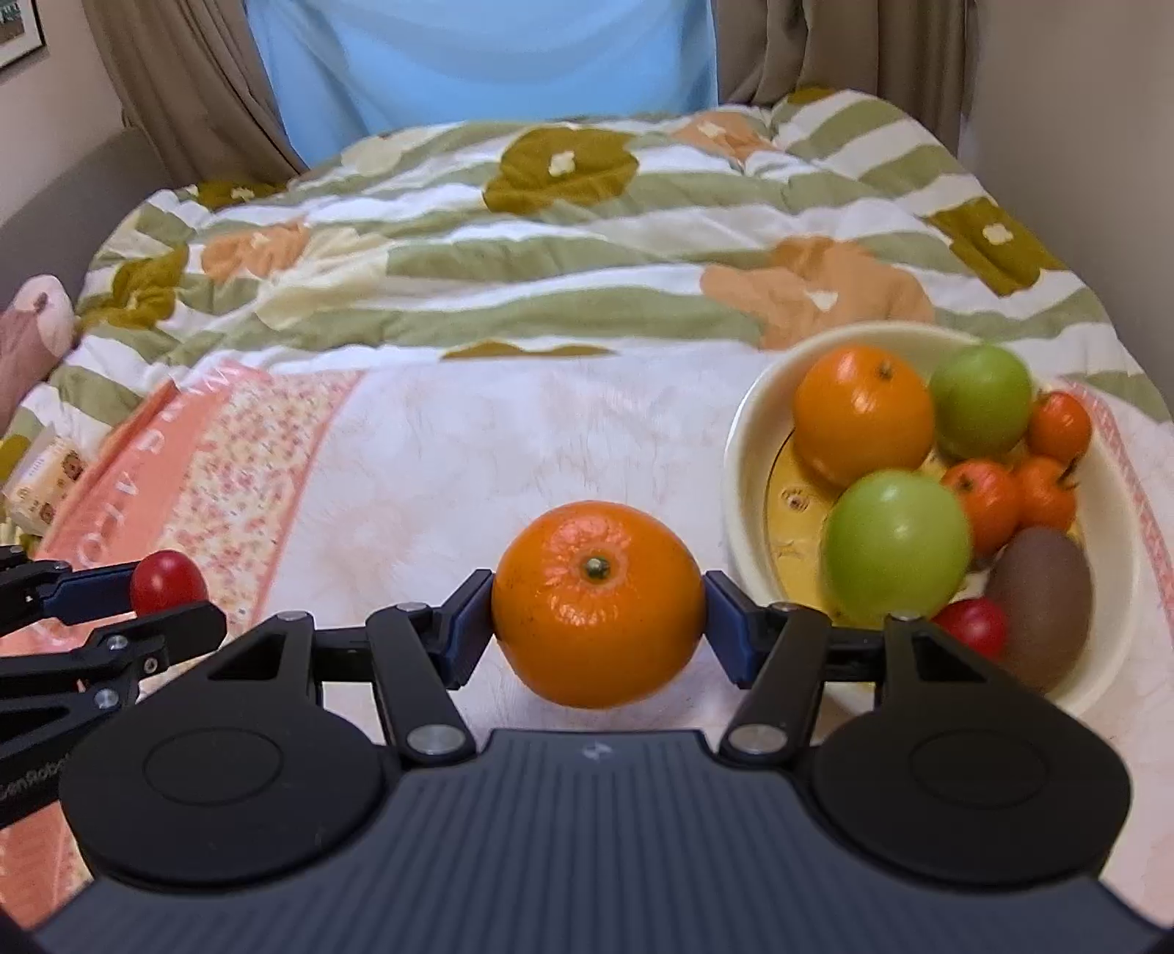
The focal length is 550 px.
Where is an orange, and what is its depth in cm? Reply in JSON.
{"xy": [596, 591], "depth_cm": 11.3}
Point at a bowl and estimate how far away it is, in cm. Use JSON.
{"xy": [760, 428], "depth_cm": 21.4}
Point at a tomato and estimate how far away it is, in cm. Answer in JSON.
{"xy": [165, 581], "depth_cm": 13.5}
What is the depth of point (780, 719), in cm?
6.1
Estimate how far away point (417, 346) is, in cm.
63.4
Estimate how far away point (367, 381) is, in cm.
30.9
